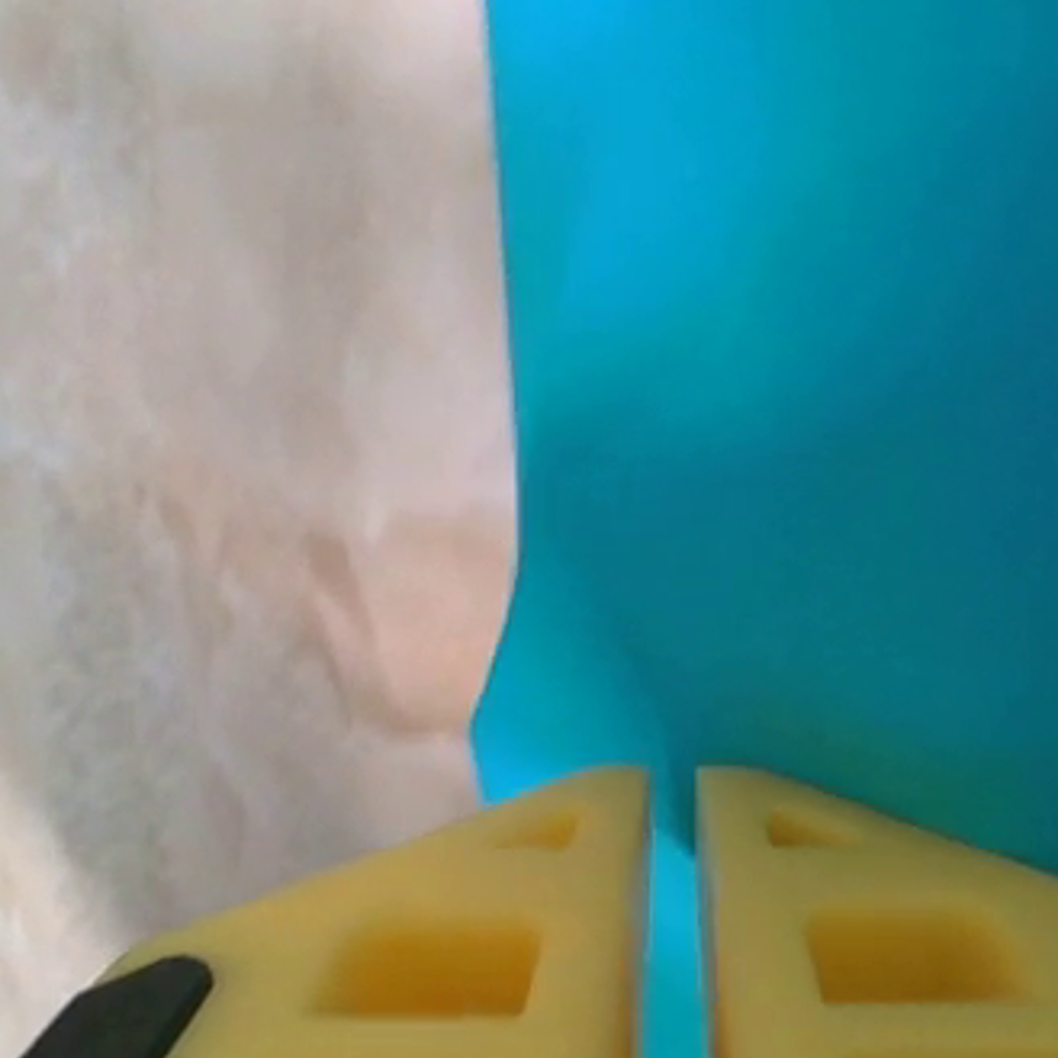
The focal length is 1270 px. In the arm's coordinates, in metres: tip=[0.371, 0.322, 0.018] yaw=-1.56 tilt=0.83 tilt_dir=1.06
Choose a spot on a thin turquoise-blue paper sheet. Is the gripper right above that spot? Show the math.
Thin turquoise-blue paper sheet: pixel (937, 139)
Where the gripper would land: (753, 789)
Offset right in the image: about 0.022 m
Offset up in the image: about 0.049 m
Image right, in the arm's axes = (cos(yaw), sin(yaw)) = (cos(-1.56), sin(-1.56)) = (0.011, -1.000)
Image up, in the arm's axes = (-sin(yaw), cos(yaw)) = (1.000, 0.011)
Move = offset right * image right + offset up * image up = 0.022 * (0.011, -1.000) + 0.049 * (1.000, 0.011) = (0.049, -0.021) m
Goal = tip + move = (0.371, 0.322) + (0.049, -0.021) = (0.420, 0.301) m
Distance to move = sqrt(0.049^2 + (-0.021)^2) = 0.053 m
Lined up (within 0.02 m)? 0.053 >= 0.02, so no
